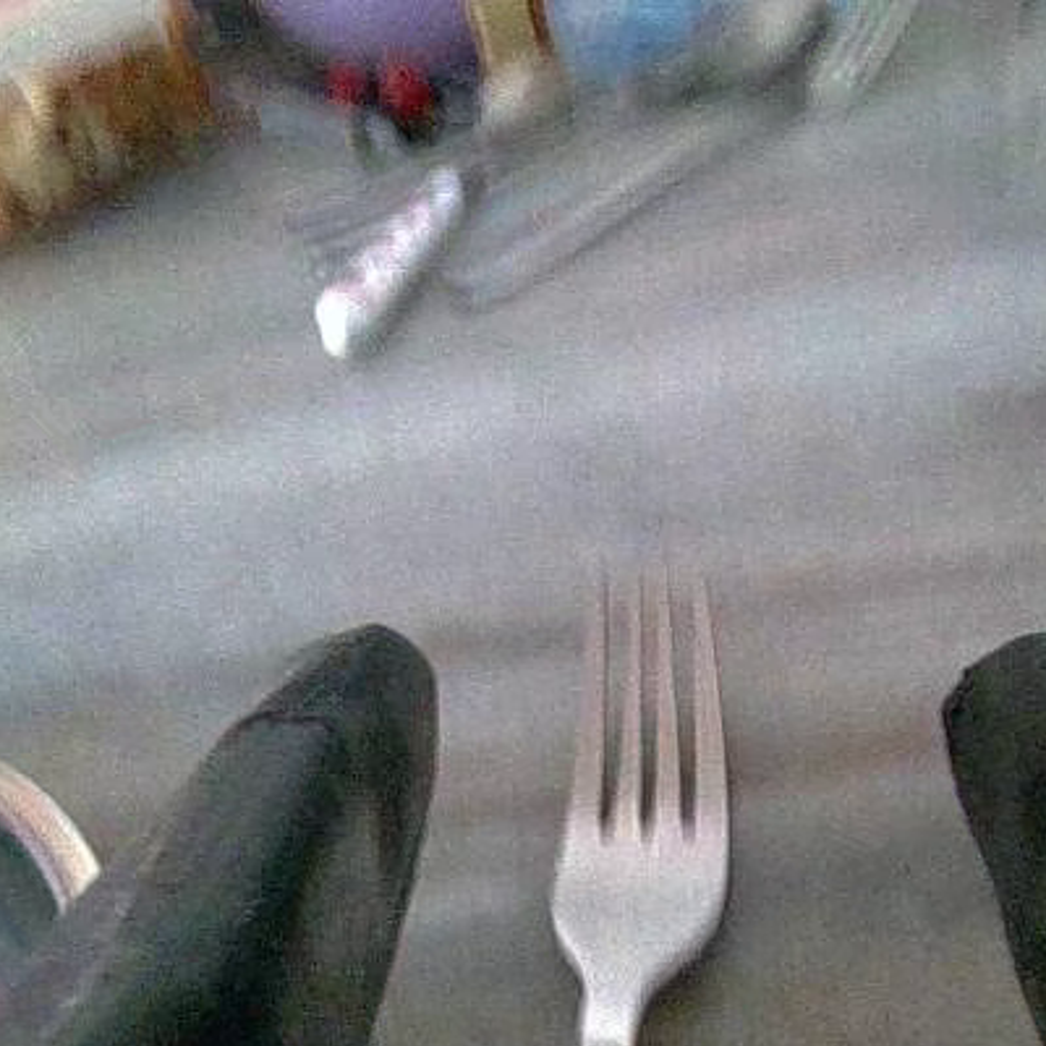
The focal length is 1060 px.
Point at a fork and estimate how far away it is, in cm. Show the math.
Location: (644, 856)
Edge pixels: (553, 906), (714, 927)
Span in pixels = √((714 - 553)² + (927 - 906)²) = 162 px
Actual span ≈ 2.1 cm
Depth = focal length · actual span / span in pixels = 1060 · 2.1 / 162 = 13.7 cm
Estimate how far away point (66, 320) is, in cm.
31.1
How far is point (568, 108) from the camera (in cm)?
33.9
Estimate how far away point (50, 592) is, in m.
0.21
